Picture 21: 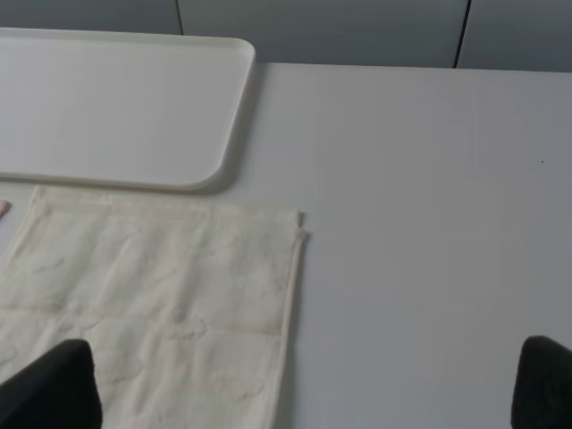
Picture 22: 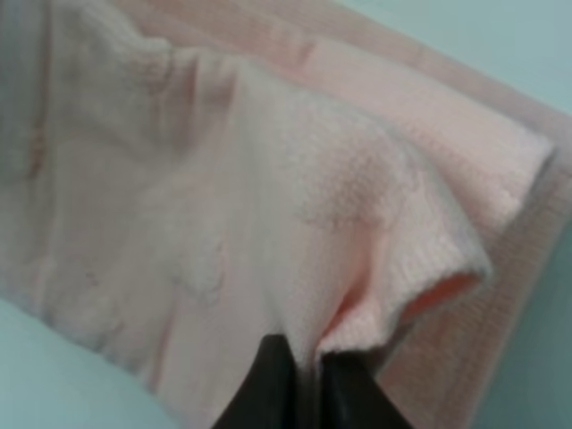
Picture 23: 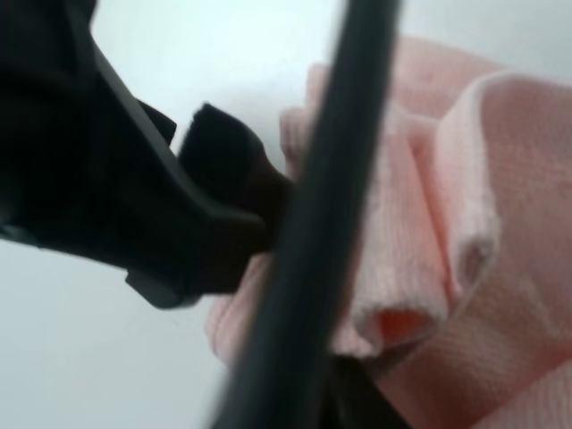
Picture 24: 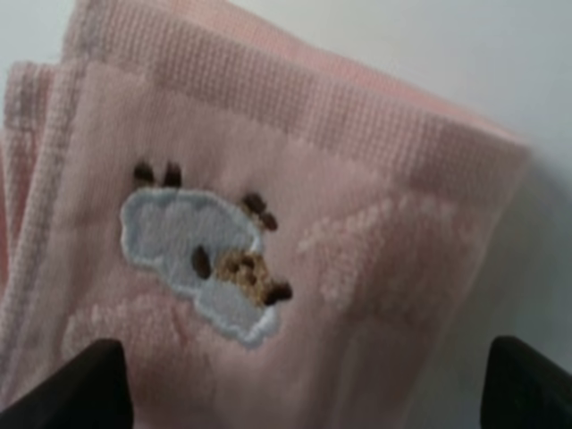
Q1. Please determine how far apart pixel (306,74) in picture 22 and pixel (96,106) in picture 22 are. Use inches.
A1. 2.8 inches

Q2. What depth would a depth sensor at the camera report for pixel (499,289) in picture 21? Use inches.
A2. 17.2 inches

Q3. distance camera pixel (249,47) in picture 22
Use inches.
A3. 6.8 inches

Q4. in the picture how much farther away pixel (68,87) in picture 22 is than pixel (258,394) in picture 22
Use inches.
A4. 3.6 inches

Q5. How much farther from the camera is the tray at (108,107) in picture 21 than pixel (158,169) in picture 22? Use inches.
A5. 16.2 inches

